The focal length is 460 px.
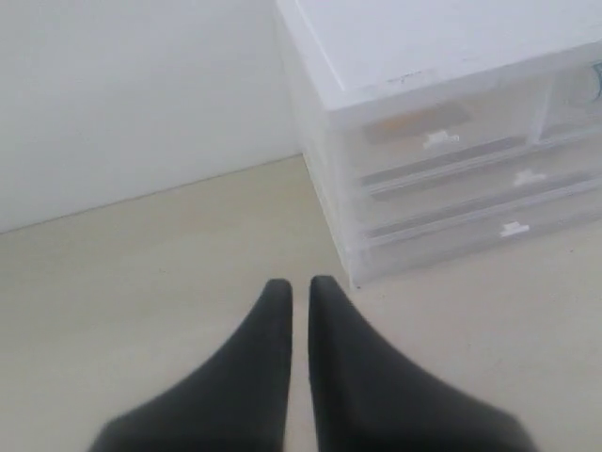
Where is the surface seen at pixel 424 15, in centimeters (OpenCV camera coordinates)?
(11.1, -16.8, 41.4)

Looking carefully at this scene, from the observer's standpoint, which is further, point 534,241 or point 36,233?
point 36,233

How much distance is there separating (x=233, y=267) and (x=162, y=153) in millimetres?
191

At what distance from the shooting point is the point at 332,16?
1.451 feet

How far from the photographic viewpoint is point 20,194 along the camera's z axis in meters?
0.63

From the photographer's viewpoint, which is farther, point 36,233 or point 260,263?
point 36,233

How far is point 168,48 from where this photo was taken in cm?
52.6

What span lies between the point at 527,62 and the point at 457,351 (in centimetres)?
26.2

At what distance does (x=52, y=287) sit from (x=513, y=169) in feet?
1.81

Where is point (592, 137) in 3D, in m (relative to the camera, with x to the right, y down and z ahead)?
(0.269, -0.062, 0.429)

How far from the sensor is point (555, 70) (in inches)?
13.88

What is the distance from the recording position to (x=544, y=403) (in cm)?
39.7

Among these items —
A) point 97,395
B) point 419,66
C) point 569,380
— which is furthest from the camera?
point 97,395

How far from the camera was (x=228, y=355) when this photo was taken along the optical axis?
3.10 inches

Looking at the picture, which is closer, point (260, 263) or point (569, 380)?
point (569, 380)

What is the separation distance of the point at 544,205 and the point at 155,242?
46.5cm

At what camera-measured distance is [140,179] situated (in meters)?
0.65

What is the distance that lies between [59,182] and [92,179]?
0.136 feet

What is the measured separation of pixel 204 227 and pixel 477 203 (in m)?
0.34

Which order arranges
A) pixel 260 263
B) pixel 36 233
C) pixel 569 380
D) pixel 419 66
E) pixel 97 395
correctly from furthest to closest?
pixel 36 233 > pixel 260 263 > pixel 97 395 > pixel 569 380 > pixel 419 66

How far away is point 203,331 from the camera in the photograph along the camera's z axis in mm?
505

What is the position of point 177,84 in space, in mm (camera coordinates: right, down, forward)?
(-147, -145, 559)

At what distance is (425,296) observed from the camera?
1.602ft
